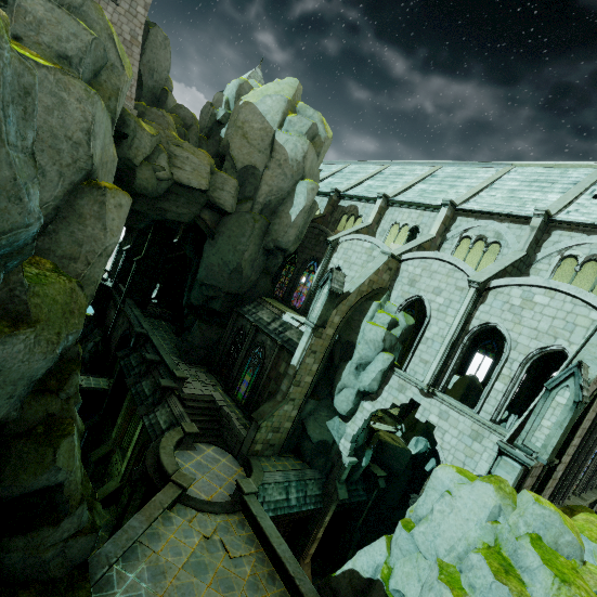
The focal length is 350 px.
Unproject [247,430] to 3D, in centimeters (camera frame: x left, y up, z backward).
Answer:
(329, -852, -2181)

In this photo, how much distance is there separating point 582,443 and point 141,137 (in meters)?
25.8

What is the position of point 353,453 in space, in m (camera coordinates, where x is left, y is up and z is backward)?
(-3.52, -9.96, -21.91)

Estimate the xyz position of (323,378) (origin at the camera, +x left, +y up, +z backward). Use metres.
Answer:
(-1.62, -5.34, -22.79)

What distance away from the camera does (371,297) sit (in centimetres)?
2295

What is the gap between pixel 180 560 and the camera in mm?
12869

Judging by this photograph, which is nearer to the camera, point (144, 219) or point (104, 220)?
point (104, 220)

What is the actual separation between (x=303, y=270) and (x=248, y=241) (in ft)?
20.6

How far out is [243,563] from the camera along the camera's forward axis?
14.0 metres

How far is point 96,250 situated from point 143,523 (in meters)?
10.6

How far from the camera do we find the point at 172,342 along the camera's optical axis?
3165 cm

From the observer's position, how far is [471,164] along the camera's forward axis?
30.0m

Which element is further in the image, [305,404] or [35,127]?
[305,404]

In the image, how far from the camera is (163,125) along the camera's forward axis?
75.2 ft

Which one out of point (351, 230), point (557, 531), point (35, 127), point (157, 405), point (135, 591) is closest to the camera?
point (35, 127)

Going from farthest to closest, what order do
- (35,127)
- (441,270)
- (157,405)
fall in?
(157,405) → (441,270) → (35,127)

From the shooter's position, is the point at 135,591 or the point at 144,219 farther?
the point at 144,219

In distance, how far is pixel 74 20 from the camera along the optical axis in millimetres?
10804

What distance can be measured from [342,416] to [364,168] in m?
27.2

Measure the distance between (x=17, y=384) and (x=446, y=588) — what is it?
42.5 feet

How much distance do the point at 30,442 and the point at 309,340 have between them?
14.1m

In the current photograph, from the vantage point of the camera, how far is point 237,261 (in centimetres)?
2584

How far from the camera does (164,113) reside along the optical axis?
2291 centimetres
